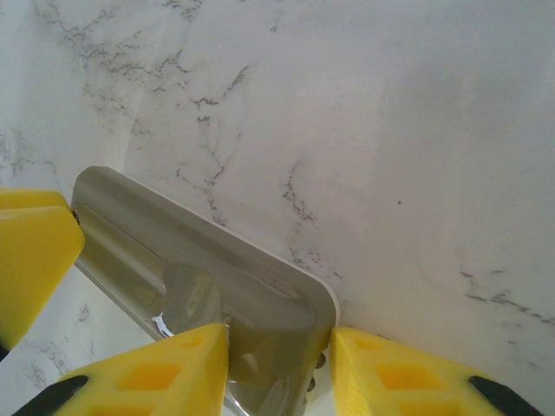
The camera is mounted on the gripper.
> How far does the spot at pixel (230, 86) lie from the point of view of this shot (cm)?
That's 12.4cm.
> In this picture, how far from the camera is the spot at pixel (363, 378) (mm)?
Looks like 63mm.
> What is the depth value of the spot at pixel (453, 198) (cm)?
8.1cm.
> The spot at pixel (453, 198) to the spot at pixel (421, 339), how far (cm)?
Somewhere around 3.6cm.
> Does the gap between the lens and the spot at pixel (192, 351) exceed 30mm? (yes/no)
yes
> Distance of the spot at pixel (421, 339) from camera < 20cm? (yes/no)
yes
